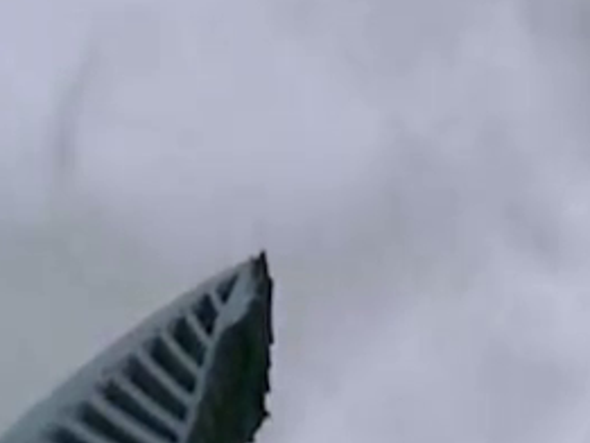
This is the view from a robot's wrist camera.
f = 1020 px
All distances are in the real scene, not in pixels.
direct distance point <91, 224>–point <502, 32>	7.4 centimetres
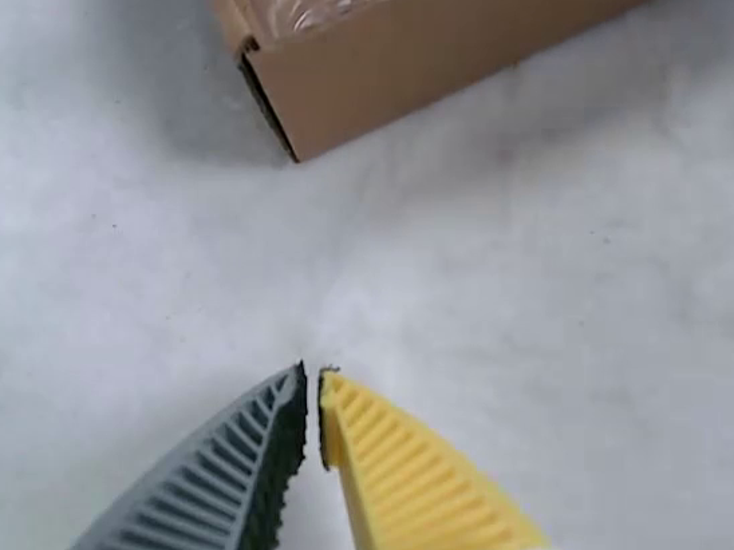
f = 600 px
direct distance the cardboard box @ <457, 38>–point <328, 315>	7.6 centimetres
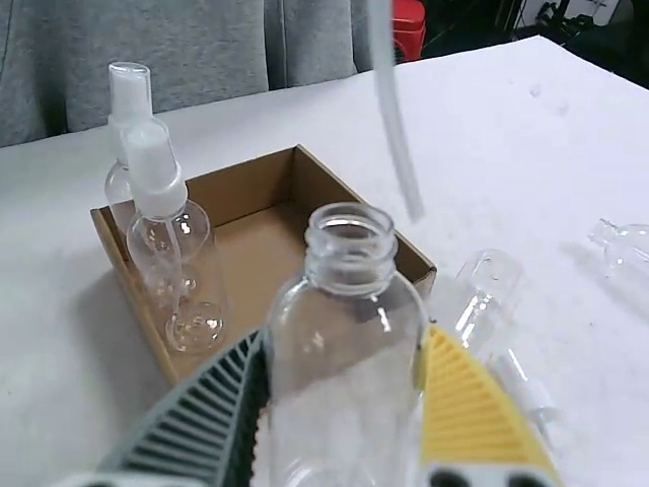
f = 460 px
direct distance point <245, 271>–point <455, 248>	17.9 centimetres
